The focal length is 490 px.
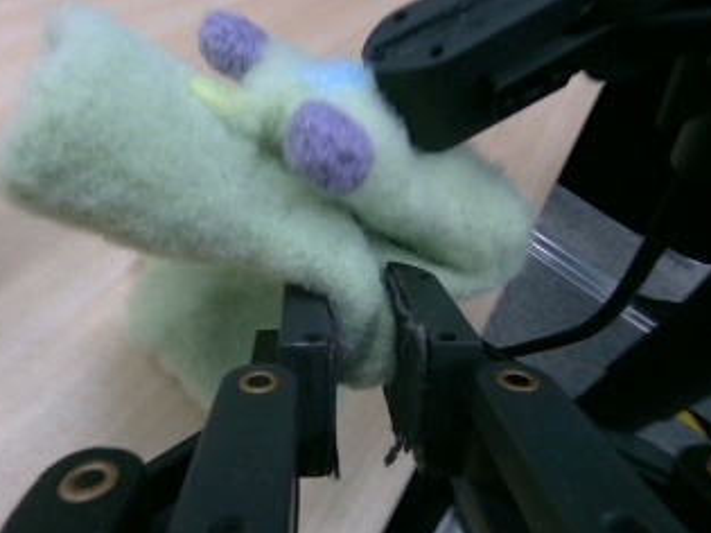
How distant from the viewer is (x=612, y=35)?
101mm

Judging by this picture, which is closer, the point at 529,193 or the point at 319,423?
the point at 319,423

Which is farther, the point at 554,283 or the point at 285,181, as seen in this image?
the point at 554,283

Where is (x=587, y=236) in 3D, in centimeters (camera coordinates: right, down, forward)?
(57.5, -7.6, 126.2)

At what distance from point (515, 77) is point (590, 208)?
136.3cm

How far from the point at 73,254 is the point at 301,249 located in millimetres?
102

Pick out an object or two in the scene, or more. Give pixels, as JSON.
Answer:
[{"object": "green felt pouch", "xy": [179, 168]}]

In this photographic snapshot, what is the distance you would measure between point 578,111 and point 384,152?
258 millimetres

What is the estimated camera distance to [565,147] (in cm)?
28.2

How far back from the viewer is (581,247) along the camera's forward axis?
1.227 metres

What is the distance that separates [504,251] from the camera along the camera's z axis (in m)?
0.112

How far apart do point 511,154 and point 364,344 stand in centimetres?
19.8

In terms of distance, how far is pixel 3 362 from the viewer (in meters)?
0.125

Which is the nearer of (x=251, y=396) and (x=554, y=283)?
(x=251, y=396)

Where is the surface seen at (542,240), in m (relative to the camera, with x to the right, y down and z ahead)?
(0.443, -0.062, 1.203)

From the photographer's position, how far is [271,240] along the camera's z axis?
0.082 meters

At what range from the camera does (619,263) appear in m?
1.246

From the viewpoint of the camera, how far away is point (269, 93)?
3.80 inches
